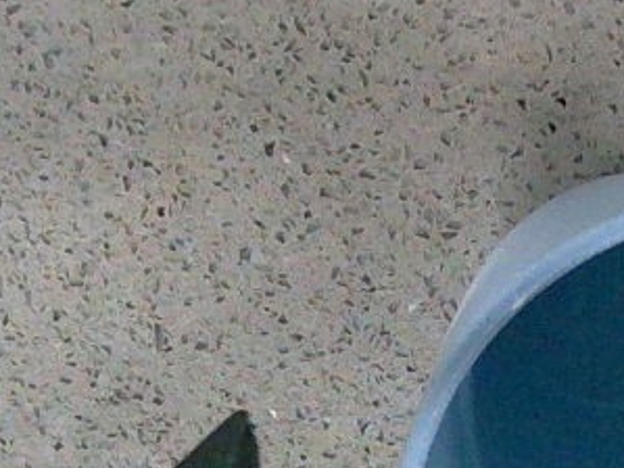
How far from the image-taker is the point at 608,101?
0.581ft

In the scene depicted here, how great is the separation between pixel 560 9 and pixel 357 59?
46mm

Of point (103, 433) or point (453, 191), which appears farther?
point (103, 433)

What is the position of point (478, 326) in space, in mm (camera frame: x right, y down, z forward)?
(18, 10, 91)

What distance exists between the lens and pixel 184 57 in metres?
0.197

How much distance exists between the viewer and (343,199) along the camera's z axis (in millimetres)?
193

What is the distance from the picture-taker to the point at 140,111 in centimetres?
20.0

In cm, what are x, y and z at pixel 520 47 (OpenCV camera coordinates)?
(4.6, -4.1, 18.0)

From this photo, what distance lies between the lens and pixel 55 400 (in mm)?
214

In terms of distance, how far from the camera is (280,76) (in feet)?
0.632

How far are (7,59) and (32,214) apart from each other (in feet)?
0.118

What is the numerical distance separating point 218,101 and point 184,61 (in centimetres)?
1.2

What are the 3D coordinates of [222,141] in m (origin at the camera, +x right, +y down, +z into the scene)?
(-0.020, -0.021, 0.197)

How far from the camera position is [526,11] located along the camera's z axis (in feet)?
0.586

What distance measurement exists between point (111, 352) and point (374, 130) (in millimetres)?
84

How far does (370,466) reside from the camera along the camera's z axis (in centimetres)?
20.0

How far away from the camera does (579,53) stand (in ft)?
0.582

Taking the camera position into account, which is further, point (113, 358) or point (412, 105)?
point (113, 358)

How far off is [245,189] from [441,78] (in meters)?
0.052
